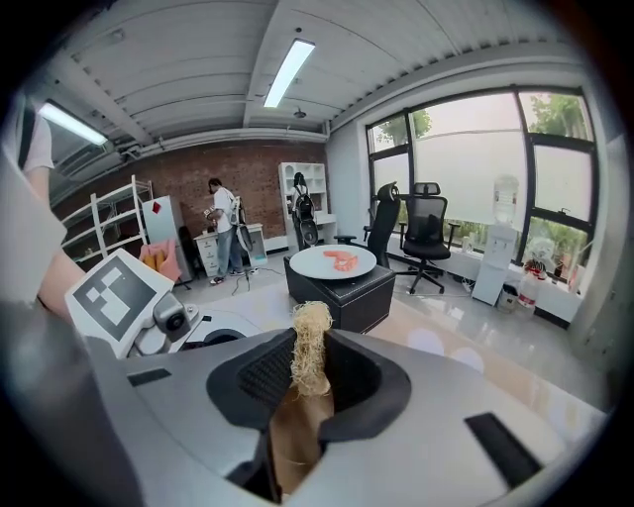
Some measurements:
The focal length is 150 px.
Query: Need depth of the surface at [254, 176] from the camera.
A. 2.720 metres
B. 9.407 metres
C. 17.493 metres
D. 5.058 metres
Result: A
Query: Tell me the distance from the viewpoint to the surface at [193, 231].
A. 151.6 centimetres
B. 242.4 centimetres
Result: B
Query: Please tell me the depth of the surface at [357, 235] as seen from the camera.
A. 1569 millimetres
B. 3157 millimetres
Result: B
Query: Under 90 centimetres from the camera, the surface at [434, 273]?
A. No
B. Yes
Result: A
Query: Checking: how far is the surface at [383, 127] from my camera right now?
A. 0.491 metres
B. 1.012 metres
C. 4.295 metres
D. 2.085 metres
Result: D
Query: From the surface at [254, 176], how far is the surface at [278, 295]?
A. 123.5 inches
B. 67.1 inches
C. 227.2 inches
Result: A
